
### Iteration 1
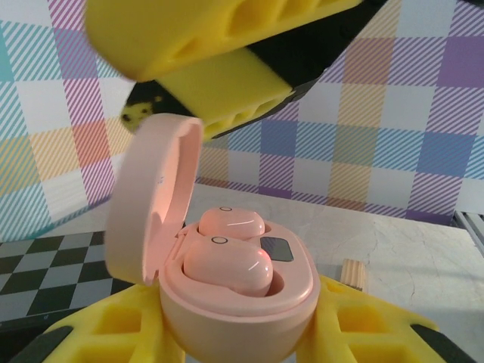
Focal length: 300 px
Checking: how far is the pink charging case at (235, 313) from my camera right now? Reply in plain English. That's 5.7 centimeters.
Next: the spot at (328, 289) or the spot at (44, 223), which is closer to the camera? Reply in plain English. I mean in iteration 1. Closer: the spot at (328, 289)

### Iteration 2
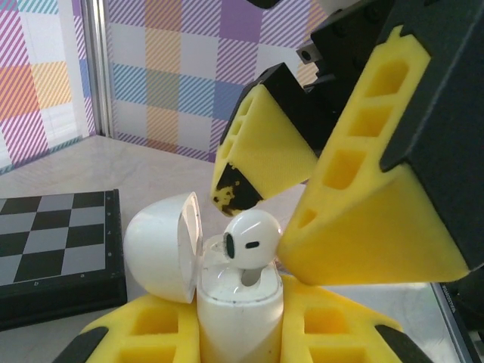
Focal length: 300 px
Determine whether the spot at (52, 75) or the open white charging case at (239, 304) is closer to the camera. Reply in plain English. The open white charging case at (239, 304), it seems.
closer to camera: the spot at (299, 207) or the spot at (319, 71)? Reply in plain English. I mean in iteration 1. The spot at (319, 71) is closer to the camera.

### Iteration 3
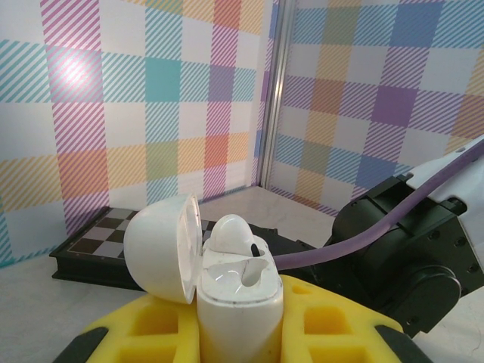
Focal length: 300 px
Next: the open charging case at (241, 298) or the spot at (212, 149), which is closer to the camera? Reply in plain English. Should be the open charging case at (241, 298).
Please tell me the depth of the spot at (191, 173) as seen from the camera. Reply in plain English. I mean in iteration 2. 60.9 centimeters or so.
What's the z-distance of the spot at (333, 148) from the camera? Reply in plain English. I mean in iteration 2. Close to 7.3 centimeters.
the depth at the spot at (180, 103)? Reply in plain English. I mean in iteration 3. The depth is 68.3 centimeters.
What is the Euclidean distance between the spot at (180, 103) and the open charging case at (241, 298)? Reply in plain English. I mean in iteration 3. Around 66.9 centimeters, point to point.
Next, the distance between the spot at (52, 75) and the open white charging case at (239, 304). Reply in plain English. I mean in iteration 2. ~72.4 centimeters
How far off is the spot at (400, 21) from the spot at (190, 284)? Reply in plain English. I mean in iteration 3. My estimate is 81.4 centimeters.
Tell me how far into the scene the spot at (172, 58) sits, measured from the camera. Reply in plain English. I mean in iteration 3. I'd estimate 63.2 centimeters.
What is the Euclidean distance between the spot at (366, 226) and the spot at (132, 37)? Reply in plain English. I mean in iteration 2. Roughly 75.7 centimeters in a straight line.
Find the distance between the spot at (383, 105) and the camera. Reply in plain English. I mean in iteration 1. Close to 61.7 centimeters.
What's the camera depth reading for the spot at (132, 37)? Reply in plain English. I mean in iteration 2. About 68.0 centimeters.
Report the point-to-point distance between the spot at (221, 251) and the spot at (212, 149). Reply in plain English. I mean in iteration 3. The distance is about 73.2 centimeters.
